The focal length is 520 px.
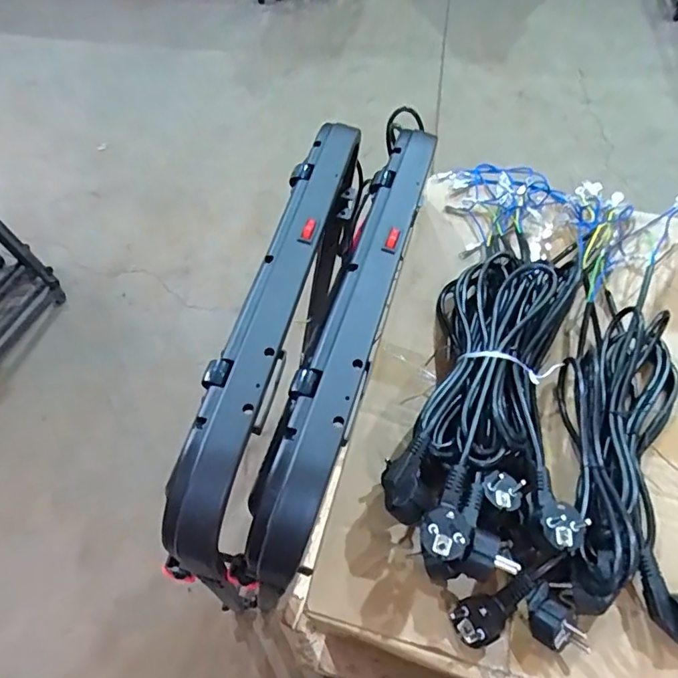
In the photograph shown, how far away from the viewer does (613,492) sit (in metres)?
0.442

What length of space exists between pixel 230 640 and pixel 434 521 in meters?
1.068

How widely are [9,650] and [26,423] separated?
58.0cm

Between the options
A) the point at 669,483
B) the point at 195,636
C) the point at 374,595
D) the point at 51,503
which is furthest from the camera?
the point at 51,503

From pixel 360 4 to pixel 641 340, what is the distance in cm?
239.2

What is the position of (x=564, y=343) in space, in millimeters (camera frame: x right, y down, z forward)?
(251, 5, 579)

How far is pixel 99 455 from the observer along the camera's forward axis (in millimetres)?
1494

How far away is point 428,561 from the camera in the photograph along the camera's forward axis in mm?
418

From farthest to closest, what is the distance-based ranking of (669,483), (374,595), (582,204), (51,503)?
1. (51,503)
2. (582,204)
3. (669,483)
4. (374,595)

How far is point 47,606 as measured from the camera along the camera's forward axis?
51.19 inches

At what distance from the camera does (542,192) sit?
2.110 ft

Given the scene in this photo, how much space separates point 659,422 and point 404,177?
1.131ft

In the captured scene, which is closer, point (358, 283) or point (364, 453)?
point (358, 283)

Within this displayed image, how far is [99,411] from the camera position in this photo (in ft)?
5.042

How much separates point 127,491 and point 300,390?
1.251 metres

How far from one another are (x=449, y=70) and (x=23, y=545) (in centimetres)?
234.2

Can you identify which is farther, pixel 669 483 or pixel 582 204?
pixel 582 204

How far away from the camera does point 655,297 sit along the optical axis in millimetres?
593

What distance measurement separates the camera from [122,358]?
173.1cm

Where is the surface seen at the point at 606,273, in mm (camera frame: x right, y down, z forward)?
(306, -75, 596)

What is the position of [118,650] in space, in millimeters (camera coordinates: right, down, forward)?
(-519, 731, 1224)

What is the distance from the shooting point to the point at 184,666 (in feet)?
4.004

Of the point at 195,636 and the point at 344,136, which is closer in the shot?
the point at 344,136
